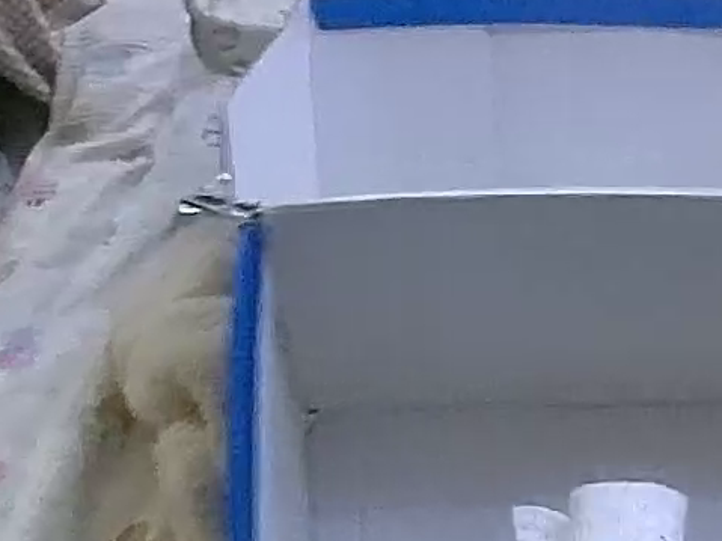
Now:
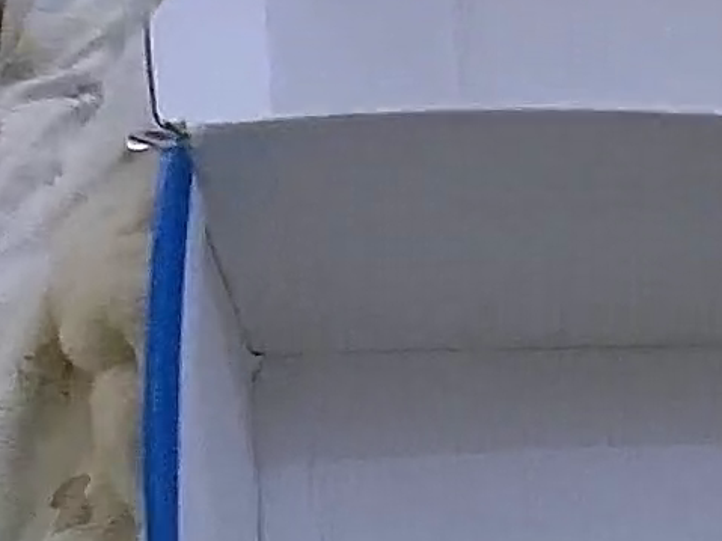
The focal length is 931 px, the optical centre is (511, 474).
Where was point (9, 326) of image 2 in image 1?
[71, 379]
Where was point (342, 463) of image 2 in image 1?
[392, 514]
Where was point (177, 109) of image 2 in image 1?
[250, 193]
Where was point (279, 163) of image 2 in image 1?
[343, 241]
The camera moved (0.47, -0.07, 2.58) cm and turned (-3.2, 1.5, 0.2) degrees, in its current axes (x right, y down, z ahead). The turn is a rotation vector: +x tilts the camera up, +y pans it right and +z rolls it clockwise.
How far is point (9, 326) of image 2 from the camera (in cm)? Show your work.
Match in image 1: (71, 379)
Lens distortion: too large to triangulate
Depth ≈ 35.5 cm
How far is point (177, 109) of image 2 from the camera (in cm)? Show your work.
Match in image 1: (250, 193)
Lens distortion: too large to triangulate
Depth ≈ 20.9 cm
